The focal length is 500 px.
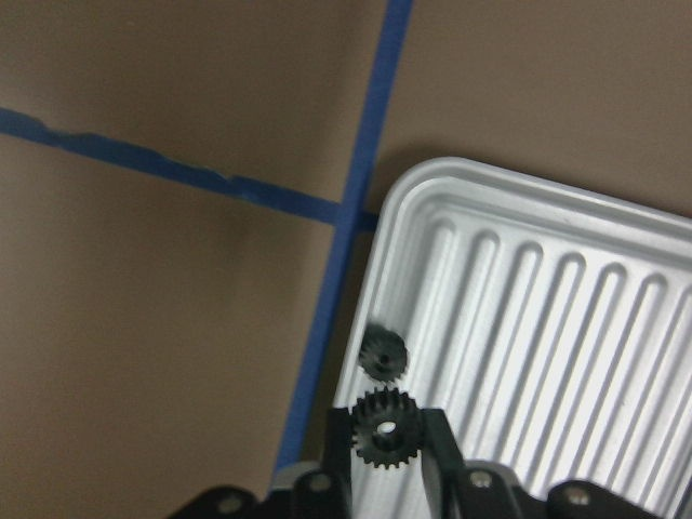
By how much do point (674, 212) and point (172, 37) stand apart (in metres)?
0.23

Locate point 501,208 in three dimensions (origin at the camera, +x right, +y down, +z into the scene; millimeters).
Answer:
(66, -22, 217)

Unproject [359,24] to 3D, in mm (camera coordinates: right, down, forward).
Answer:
(5, -96, 206)

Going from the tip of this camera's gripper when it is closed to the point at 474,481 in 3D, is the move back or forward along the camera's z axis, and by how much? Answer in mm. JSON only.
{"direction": "back", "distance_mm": 50}

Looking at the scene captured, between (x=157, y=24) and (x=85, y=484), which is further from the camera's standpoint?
(x=85, y=484)

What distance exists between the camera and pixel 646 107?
21.3cm

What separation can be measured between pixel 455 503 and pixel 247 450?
0.16 m

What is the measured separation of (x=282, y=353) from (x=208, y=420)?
50mm

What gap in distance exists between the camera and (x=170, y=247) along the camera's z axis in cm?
22.5

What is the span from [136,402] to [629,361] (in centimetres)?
23.3

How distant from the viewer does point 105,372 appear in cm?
23.7

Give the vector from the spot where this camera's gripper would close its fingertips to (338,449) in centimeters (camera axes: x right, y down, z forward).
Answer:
(-1.4, -0.8, -2.9)

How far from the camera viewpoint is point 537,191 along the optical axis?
0.702 feet

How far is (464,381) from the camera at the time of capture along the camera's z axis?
235mm

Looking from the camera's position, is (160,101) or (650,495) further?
(650,495)

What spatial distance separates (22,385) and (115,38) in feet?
0.54

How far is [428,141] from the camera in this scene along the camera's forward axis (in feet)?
0.70

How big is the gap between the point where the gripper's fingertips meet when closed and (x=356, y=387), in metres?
0.07

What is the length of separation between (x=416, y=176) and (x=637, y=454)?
17.6 centimetres

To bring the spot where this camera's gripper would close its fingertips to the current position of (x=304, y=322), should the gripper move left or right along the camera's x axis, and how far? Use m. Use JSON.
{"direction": "left", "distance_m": 0.032}

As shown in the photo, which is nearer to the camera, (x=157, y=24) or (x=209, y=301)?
(x=157, y=24)

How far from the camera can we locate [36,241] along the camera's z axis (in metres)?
0.22

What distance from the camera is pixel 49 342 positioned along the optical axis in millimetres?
233

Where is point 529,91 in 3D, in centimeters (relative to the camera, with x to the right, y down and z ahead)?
(7.6, -7.1, 21.1)

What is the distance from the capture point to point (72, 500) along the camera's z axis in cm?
25.1
